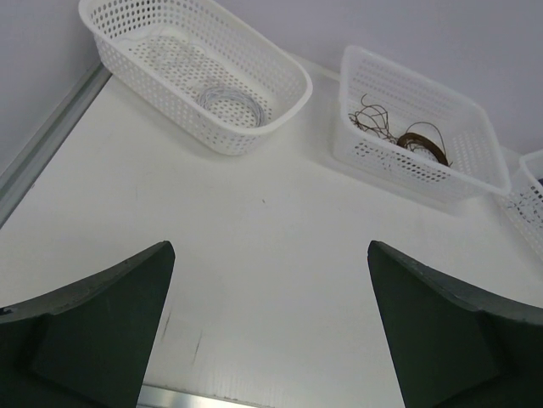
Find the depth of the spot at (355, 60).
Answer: Measured from the camera, the spot at (355, 60) is 67 cm away.
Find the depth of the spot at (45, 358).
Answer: Measured from the camera, the spot at (45, 358) is 7 cm away.
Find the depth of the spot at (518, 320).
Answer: Measured from the camera, the spot at (518, 320) is 6 cm away.
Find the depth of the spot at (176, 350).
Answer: Measured from the camera, the spot at (176, 350) is 37 cm away.
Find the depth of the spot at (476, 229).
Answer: Measured from the camera, the spot at (476, 229) is 66 cm away.
